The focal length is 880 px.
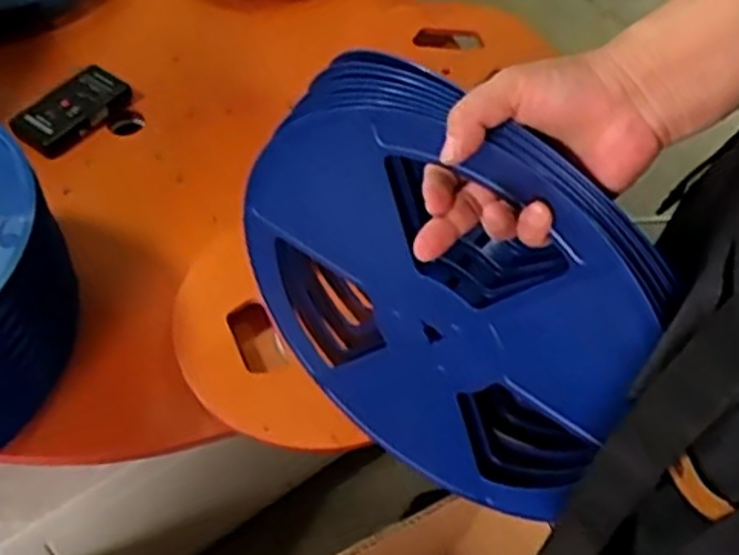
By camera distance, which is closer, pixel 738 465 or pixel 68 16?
pixel 738 465

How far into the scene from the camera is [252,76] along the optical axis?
104.7 cm

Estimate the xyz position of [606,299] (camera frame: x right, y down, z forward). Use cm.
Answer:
(12.7, 1.2, 47.2)

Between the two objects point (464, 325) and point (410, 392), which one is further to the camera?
point (410, 392)

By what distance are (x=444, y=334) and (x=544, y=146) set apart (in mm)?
161

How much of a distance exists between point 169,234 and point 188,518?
337mm

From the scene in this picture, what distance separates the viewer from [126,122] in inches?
39.27

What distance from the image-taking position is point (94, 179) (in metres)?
0.952

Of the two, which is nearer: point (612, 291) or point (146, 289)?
point (612, 291)

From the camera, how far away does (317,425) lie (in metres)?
0.753

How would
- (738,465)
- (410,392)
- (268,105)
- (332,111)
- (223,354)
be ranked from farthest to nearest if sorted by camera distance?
(268,105), (223,354), (410,392), (332,111), (738,465)

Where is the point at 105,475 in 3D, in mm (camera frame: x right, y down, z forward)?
(-252, 189, 834)

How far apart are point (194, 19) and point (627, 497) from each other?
820 mm

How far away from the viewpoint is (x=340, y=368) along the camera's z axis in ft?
2.173

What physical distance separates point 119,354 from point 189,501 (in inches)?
10.60

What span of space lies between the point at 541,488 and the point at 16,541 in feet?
1.631

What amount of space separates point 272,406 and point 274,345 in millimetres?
114

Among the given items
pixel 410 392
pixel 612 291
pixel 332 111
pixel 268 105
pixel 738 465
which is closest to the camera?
pixel 738 465

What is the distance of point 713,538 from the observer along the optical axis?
1.339ft

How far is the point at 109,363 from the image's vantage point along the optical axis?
782 millimetres

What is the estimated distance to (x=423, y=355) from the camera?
0.593 meters

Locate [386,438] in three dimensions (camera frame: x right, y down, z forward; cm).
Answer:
(1.3, 12.1, 65.7)

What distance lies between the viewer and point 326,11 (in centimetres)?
110.3
